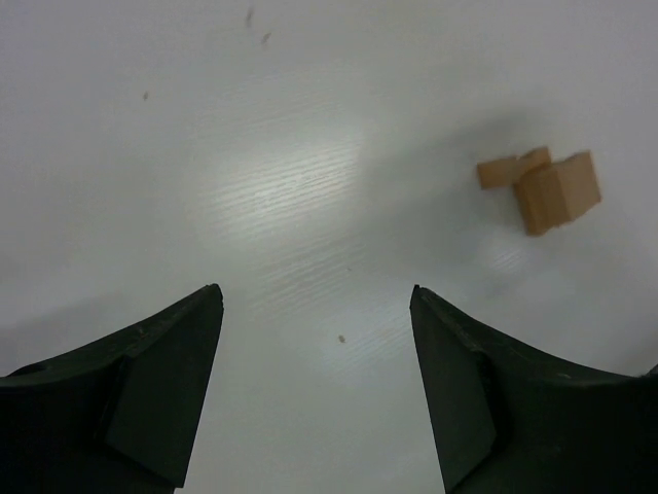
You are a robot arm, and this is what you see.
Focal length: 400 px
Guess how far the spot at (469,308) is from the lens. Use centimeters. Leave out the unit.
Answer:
36.8
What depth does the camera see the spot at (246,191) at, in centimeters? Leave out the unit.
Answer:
28.1
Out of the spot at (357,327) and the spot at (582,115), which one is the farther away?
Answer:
spot at (582,115)
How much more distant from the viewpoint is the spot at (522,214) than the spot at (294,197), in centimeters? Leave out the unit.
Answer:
9.9
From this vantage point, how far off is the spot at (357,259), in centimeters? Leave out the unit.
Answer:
31.9
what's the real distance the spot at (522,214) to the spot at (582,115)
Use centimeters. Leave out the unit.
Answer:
14.3
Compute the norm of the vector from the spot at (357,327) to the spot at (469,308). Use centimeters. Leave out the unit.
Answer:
11.6
